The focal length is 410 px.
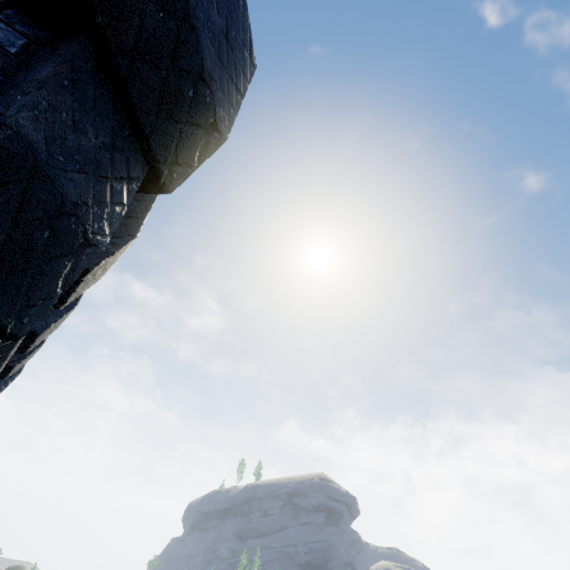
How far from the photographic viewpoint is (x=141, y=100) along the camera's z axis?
237cm

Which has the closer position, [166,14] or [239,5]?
[166,14]

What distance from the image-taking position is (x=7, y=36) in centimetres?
188

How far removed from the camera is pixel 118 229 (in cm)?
436

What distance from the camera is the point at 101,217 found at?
2.28m

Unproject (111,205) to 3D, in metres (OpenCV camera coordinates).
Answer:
(-1.04, -0.48, 2.36)

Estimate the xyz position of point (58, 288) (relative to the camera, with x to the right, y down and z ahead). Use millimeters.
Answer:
(-1224, 11, 2126)

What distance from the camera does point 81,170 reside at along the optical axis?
2067mm

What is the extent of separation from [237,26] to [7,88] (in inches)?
81.2

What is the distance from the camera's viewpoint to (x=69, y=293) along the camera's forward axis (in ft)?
14.9

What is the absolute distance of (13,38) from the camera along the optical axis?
190 centimetres

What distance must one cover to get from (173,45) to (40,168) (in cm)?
118

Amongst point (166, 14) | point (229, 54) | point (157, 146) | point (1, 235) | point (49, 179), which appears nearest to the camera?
point (1, 235)

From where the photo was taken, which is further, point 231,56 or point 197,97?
point 231,56

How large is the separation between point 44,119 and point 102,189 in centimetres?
52

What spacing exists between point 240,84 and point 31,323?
99.8 inches

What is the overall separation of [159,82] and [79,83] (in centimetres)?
56

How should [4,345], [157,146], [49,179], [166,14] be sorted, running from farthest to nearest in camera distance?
[4,345]
[157,146]
[166,14]
[49,179]

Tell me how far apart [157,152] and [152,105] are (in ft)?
0.99

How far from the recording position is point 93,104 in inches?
83.0

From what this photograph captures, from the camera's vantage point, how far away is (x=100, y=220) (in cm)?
227

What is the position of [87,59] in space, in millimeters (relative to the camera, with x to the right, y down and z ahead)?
(-1032, -1173, 2023)

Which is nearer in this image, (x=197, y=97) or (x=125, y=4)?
(x=125, y=4)
